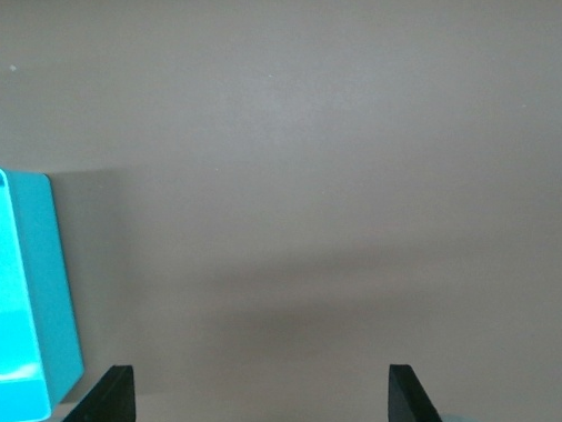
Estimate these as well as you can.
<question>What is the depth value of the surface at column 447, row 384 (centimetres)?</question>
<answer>Approximately 61.7 centimetres</answer>
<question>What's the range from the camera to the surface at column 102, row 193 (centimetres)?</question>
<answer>Approximately 61.0 centimetres</answer>
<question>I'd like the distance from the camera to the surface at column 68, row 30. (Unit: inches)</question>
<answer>Approximately 23.1 inches</answer>
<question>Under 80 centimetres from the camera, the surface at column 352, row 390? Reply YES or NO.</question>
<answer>YES</answer>
